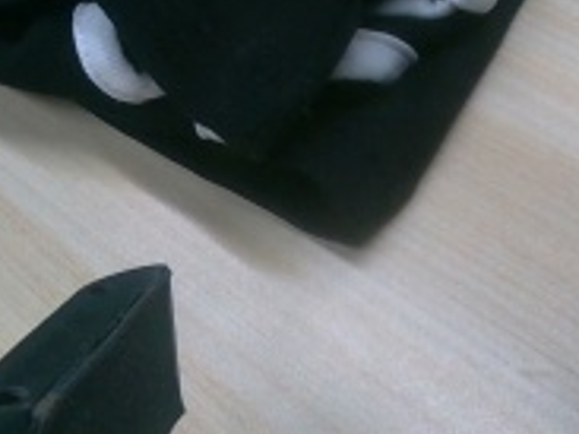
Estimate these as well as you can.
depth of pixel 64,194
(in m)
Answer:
0.159 m
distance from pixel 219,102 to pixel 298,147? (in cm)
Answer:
1.8 cm
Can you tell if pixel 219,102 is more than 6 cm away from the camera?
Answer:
yep
